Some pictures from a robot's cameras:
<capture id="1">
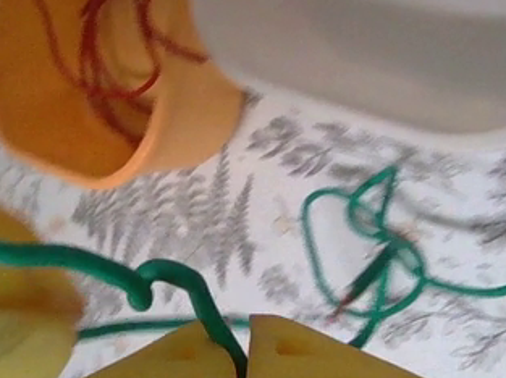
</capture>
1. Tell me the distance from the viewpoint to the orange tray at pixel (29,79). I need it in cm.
36.8
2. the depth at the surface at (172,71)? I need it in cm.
25.5
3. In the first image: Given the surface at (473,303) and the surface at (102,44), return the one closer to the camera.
surface at (473,303)
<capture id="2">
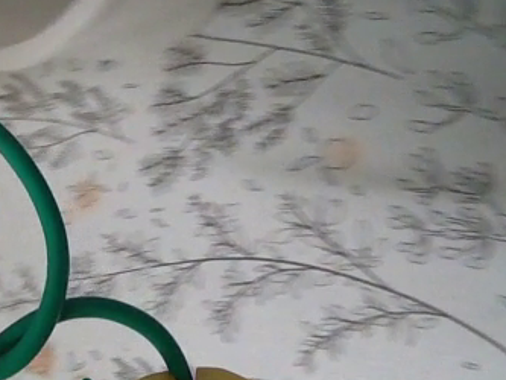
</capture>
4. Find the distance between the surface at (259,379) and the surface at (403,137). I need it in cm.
8.5
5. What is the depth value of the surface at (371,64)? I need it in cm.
16.7
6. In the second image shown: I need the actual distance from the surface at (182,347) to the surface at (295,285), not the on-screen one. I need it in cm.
4.7
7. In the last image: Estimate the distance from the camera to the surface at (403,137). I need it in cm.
16.4
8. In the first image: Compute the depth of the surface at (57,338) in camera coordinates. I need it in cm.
9.8
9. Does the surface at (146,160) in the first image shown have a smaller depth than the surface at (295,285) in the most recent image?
No.
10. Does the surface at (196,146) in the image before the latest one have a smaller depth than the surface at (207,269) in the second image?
No.
